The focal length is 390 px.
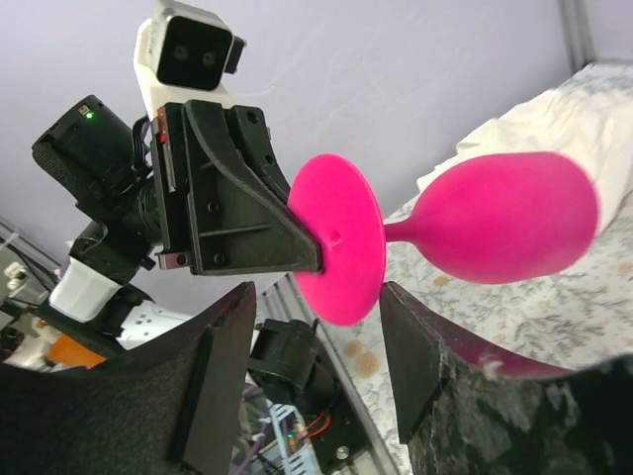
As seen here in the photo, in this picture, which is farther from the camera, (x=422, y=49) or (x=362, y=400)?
(x=422, y=49)

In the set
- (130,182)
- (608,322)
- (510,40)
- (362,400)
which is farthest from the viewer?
(510,40)

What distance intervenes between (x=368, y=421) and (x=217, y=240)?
1.188 feet

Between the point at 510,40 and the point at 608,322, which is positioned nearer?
the point at 608,322

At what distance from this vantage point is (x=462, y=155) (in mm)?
680

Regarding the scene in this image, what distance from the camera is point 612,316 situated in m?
0.412

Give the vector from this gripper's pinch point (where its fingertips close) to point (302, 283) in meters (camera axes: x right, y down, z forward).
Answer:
(-0.008, 0.002, 0.048)

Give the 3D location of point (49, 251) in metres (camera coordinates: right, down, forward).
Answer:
(-0.447, 0.016, 0.634)

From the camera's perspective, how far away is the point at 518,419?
0.052m

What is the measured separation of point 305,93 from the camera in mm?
644

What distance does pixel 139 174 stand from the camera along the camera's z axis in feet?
0.914

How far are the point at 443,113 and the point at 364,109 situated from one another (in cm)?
16.7

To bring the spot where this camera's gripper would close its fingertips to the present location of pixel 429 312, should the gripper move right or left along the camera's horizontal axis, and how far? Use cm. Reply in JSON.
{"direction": "right", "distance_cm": 3.2}

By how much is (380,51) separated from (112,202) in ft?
1.738

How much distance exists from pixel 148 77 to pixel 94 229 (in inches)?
5.95

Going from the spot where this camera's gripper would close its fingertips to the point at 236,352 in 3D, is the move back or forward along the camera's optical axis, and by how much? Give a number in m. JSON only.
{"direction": "back", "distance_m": 0.031}

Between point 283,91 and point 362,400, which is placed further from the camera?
point 283,91

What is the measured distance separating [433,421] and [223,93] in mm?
242

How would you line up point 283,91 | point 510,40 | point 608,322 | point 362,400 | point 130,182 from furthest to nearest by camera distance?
point 510,40
point 283,91
point 362,400
point 608,322
point 130,182

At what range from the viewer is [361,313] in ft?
0.515

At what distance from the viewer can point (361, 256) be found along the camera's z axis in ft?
0.503

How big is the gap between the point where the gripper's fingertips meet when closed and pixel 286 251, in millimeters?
47

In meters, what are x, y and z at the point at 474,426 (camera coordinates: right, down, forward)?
(0.025, 0.029, 0.061)

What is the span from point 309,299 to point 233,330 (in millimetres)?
81

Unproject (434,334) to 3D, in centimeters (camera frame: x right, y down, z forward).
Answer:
(2.7, 2.2, 9.3)

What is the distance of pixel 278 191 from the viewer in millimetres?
207

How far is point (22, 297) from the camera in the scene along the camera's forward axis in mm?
638
